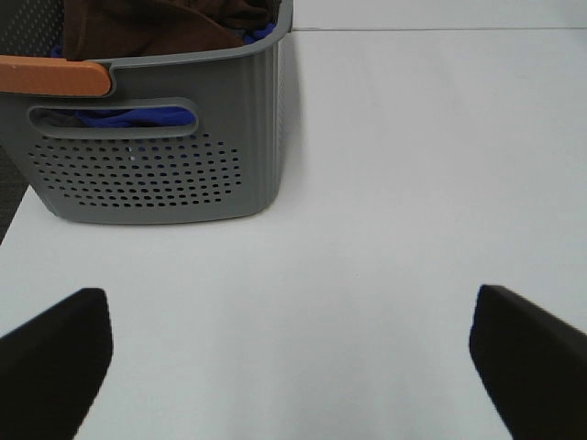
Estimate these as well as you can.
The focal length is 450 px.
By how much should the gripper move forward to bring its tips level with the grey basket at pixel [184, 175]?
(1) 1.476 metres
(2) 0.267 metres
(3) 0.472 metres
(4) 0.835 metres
2
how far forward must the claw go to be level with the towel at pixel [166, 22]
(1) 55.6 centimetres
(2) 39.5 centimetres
2
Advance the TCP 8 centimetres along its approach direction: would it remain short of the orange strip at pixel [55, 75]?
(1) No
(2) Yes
2
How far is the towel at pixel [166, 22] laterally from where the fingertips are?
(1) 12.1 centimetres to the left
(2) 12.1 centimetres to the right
1
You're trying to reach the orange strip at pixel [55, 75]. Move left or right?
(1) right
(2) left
2
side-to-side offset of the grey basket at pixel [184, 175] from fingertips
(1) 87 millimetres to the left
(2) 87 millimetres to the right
1
